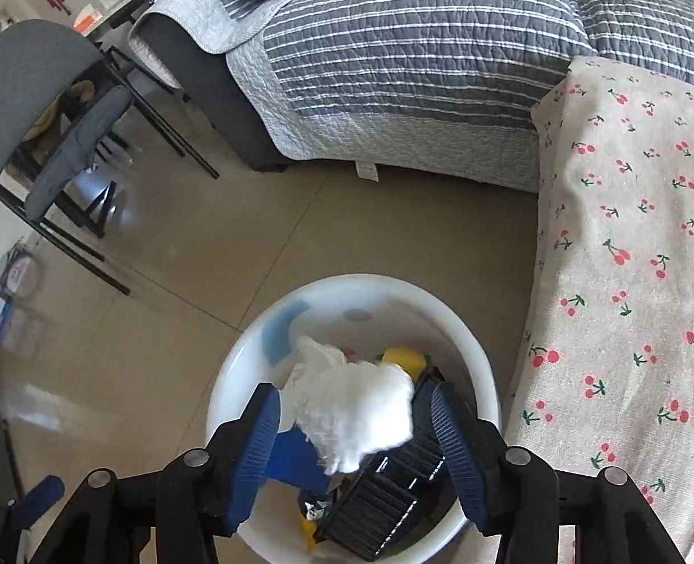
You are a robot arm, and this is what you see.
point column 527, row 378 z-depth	14.5cm
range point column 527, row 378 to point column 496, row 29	34.5cm
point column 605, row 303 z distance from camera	14.1cm
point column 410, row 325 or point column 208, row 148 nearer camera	point column 410, row 325
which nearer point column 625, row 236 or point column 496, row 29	point column 625, row 236
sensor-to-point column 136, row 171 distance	137.3cm
